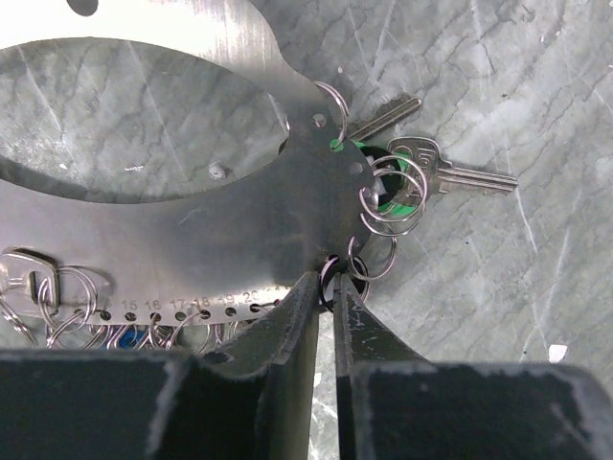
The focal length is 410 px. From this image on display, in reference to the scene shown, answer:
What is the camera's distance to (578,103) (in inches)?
5.59

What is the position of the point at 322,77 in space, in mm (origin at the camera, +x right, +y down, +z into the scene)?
(6, -53, 143)

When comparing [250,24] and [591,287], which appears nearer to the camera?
[250,24]

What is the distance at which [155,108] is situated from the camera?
147mm

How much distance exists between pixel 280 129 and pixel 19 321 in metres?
0.13

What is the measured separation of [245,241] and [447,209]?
7.7cm

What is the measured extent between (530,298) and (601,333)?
0.04 metres

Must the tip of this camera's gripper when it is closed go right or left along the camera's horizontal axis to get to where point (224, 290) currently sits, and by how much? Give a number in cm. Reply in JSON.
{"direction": "left", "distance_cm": 3.9}

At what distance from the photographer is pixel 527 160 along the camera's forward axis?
0.486 feet

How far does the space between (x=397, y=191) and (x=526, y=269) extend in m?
0.06

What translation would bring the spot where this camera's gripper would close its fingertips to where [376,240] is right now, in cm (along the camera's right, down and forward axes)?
(2.0, -1.4, 1.0)

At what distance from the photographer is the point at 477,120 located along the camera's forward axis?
0.475ft

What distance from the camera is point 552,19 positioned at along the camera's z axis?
0.14 meters

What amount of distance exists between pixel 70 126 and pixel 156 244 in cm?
5.0

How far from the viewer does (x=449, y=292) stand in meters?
0.16

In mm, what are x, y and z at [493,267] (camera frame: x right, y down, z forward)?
(75, 15, 160)

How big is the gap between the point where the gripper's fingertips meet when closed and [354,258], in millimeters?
17

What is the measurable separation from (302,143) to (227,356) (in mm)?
88

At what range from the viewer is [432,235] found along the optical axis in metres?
0.16

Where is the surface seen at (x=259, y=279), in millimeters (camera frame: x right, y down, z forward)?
(-18, 19, 162)

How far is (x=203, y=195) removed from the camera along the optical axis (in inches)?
6.06

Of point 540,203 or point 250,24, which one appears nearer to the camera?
point 250,24

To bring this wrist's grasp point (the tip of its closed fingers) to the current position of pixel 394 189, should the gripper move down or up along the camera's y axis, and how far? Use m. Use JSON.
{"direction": "up", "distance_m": 0.033}

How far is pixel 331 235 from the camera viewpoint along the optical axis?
0.16 m
